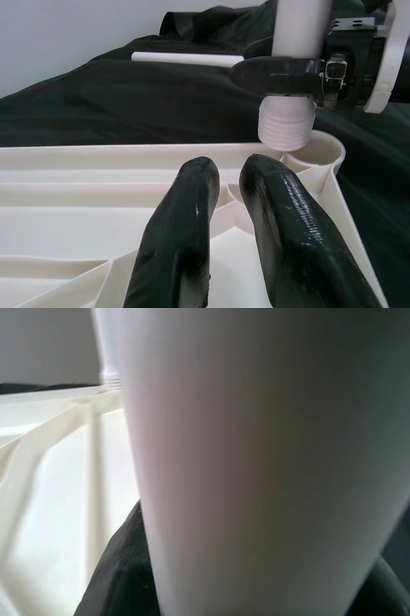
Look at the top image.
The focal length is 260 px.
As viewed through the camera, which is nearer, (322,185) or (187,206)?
(187,206)

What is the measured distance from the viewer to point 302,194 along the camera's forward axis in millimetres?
68

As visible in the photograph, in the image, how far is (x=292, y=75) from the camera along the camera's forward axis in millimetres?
177

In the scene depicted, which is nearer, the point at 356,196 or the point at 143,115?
the point at 356,196

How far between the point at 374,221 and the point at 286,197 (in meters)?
0.197

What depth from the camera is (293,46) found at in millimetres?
178

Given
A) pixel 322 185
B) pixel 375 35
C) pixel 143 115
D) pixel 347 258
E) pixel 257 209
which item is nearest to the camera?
pixel 347 258

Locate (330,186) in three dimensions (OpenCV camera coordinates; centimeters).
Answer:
(10.1, 2.8, 21.5)

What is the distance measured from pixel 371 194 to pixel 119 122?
0.318 m

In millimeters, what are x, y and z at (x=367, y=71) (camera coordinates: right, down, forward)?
(101, -52, 164)

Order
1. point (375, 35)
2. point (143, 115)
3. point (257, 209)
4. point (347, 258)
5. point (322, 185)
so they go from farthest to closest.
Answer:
point (143, 115) > point (322, 185) > point (375, 35) > point (257, 209) > point (347, 258)

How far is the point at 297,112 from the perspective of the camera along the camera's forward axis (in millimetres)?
204

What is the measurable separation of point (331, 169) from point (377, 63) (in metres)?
0.093

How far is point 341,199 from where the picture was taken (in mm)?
198

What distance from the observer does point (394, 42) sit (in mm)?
150

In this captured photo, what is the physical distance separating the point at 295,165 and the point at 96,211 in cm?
18.0

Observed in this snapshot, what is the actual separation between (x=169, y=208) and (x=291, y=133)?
168mm

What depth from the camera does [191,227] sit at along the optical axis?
61mm

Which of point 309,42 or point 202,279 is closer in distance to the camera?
point 202,279

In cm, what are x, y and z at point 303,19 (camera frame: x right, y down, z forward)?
(6.2, -8.7, 16.8)

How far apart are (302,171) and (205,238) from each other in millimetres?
186

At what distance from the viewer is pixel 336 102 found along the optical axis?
18.1 cm

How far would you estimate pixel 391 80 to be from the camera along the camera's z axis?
0.157m
